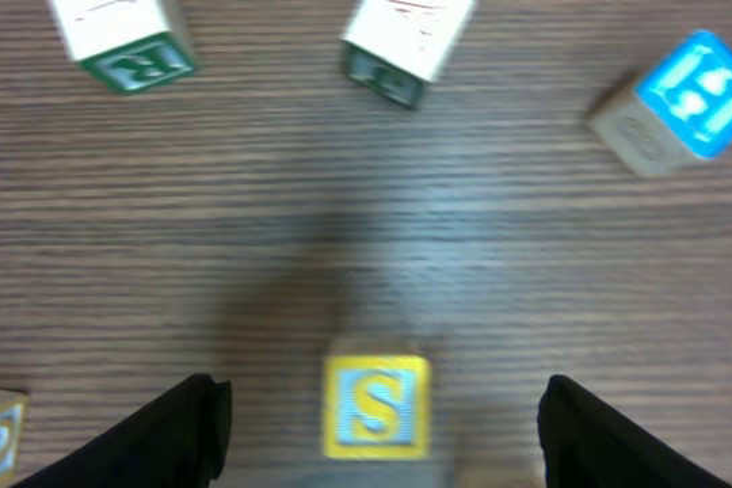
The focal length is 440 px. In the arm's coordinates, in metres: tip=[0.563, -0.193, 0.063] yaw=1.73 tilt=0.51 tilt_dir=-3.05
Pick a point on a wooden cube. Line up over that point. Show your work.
Wooden cube: at (670, 122)
Where the gripper would land: (360, 367)
Gap right in the image ≈ 0.094 m
Gap up in the image ≈ 0.075 m
Image right, in the arm's axes = (cos(yaw), sin(yaw)) = (cos(1.73), sin(1.73)) = (-0.159, 0.987)
Image up, in the arm's axes = (-sin(yaw), cos(yaw)) = (-0.987, -0.159)
Move = gap right × image right + gap up × image up = 0.094 × (-0.159, 0.987) + 0.075 × (-0.987, -0.159) = (-0.089, 0.081) m
Goal = tip + move = (0.563, -0.193) + (-0.089, 0.081) = (0.474, -0.112) m
Distance to move = √((-0.089)² + 0.081²) = 0.120 m
Lined up to begin with (within 0.02 m)? 0.120 ≥ 0.02, so no
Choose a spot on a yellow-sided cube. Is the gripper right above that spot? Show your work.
Yellow-sided cube: at (377, 372)
Where the gripper would land: (360, 367)
Gap right in the image ≈ 0.005 m
Gap up in the image ≈ -0.001 m
Image right, in the arm's axes = (cos(yaw), sin(yaw)) = (cos(1.73), sin(1.73)) = (-0.159, 0.987)
Image up, in the arm's axes = (-sin(yaw), cos(yaw)) = (-0.987, -0.159)
Move = gap right × image right + gap up × image up = 0.005 × (-0.159, 0.987) + (-0.001) × (-0.987, -0.159) = (0.000, 0.005) m
Goal = tip + move = (0.563, -0.193) + (0.000, 0.005) = (0.563, -0.188) m
Distance to move = √(0.000² + 0.005²) = 0.005 m
Lined up (within 0.02 m)? 0.005 < 0.02, so yes
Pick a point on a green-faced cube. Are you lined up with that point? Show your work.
Green-faced cube: at (401, 33)
Where the gripper would land: (360, 367)
Gap right in the image ≈ 0.011 m
Gap up in the image ≈ 0.101 m
Image right, in the arm's axes = (cos(yaw), sin(yaw)) = (cos(1.73), sin(1.73)) = (-0.159, 0.987)
Image up, in the arm's axes = (-sin(yaw), cos(yaw)) = (-0.987, -0.159)
Move = gap right × image right + gap up × image up = 0.011 × (-0.159, 0.987) + 0.101 × (-0.987, -0.159) = (-0.101, -0.005) m
Goal = tip + move = (0.563, -0.193) + (-0.101, -0.005) = (0.462, -0.198) m
Distance to move = √((-0.101)² + (-0.005)²) = 0.101 m
Lined up (within 0.02 m)? 0.101 ≥ 0.02, so no
